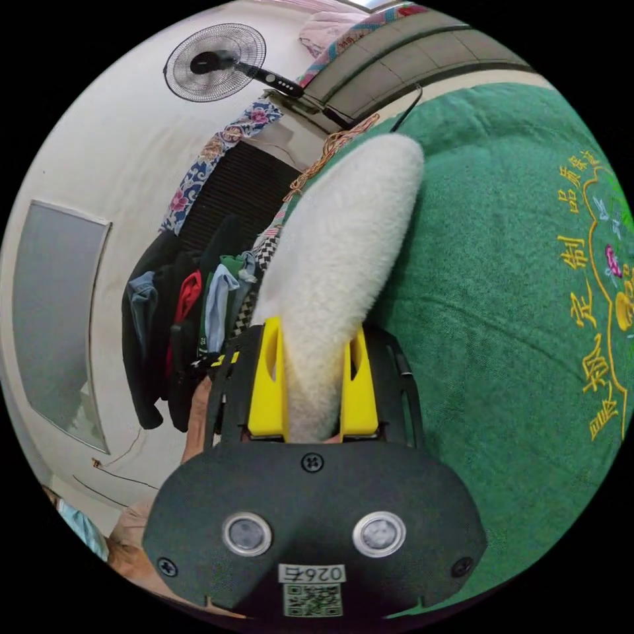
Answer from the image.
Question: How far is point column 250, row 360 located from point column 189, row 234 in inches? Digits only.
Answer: 43.4

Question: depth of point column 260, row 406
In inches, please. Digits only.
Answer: 2.6

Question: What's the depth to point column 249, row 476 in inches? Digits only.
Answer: 1.6

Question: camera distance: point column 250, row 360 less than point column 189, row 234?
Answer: yep

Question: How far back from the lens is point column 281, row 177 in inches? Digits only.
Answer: 36.6

